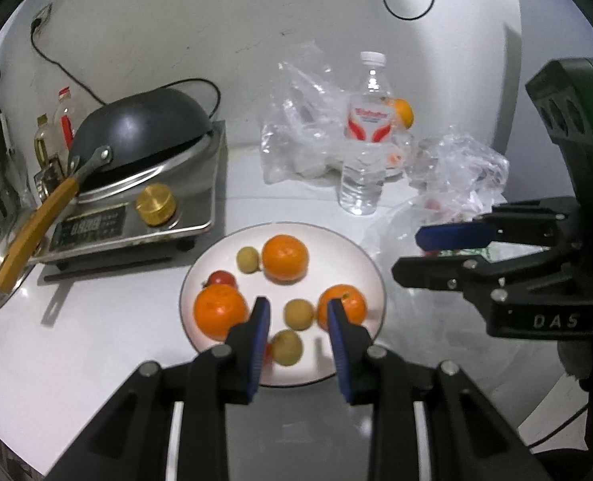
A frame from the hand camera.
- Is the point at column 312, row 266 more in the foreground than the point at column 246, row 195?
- yes
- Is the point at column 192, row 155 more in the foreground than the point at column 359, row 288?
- no
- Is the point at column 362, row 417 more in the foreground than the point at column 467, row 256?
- no
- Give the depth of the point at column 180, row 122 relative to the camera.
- roughly 12.9 inches
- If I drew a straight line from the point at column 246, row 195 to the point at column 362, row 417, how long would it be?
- roughly 13.5 inches
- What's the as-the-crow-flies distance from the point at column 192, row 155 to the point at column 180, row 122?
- roughly 3.2 inches
